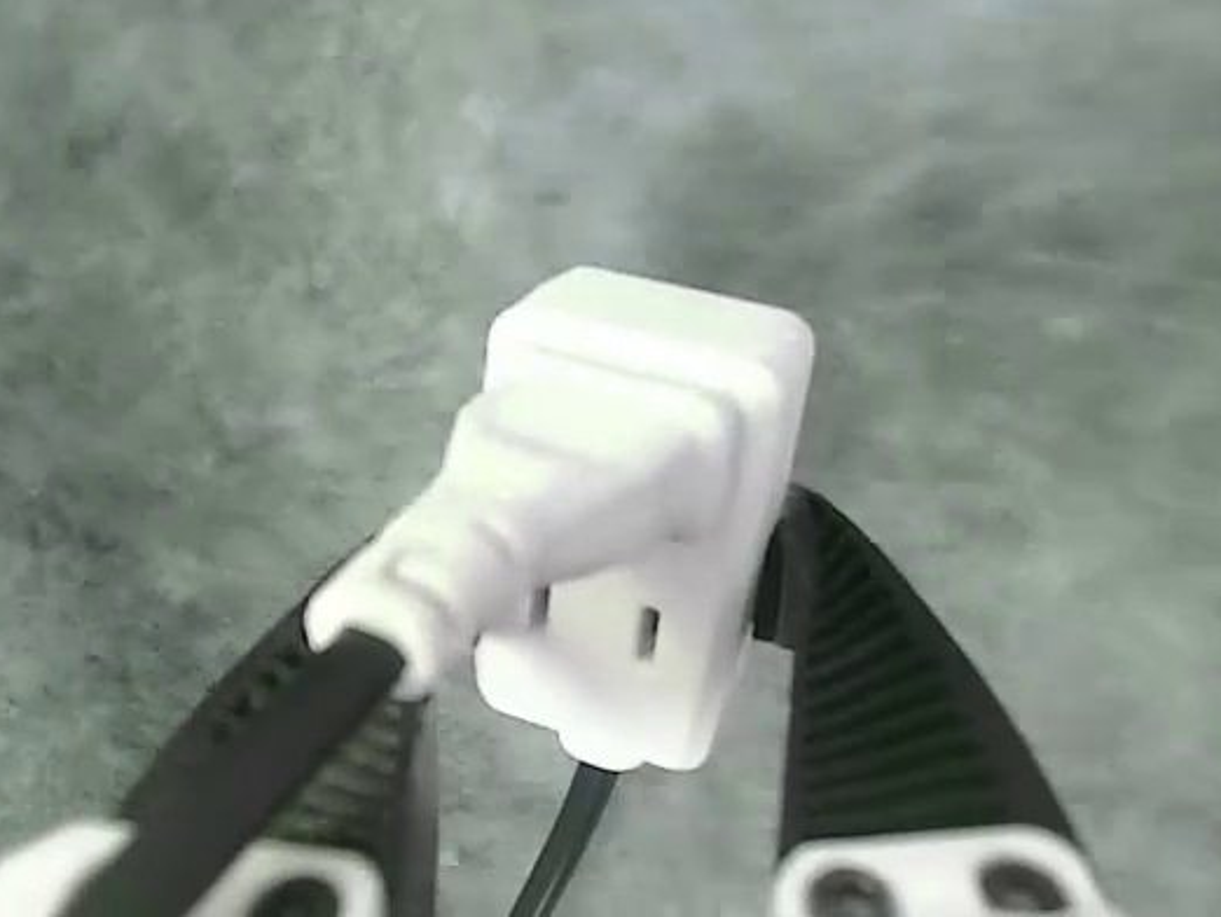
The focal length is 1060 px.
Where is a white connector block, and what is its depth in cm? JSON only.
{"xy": [623, 660], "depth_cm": 11.6}
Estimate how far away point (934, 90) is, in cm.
13.4
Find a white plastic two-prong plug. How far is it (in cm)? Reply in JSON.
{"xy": [590, 525], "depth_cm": 9.5}
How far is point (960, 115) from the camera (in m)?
0.134
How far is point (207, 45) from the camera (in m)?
0.142
